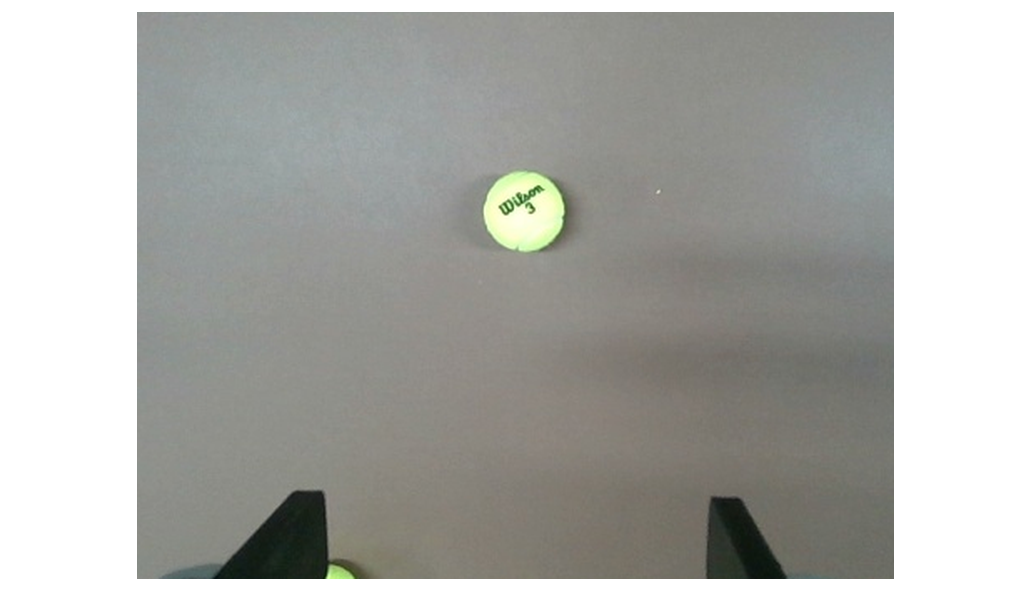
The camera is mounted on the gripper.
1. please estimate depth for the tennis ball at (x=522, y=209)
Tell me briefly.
The tennis ball at (x=522, y=209) lies at roughly 53.2 cm from the camera.
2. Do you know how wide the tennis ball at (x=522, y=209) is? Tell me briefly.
Measured across, the tennis ball at (x=522, y=209) comes to 6.7 cm.
